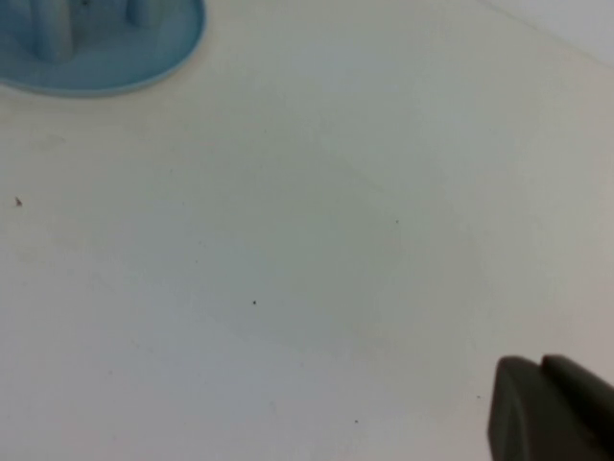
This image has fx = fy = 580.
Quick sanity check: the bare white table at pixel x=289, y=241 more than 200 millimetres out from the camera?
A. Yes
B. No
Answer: A. Yes
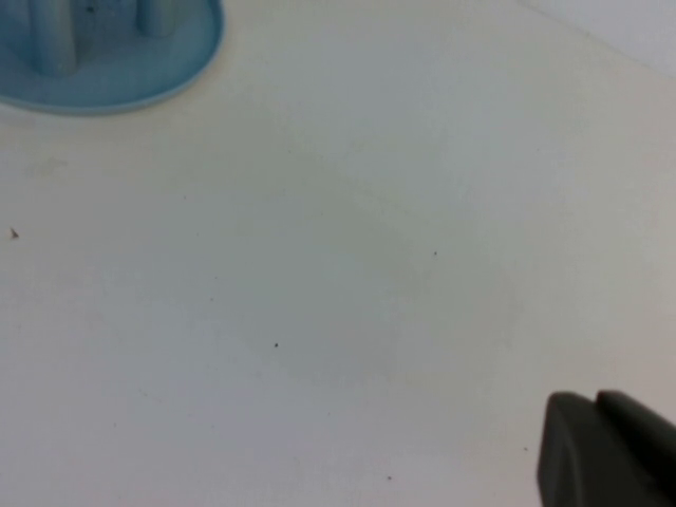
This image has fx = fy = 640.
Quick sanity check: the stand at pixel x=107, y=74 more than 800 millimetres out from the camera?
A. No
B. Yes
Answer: A. No
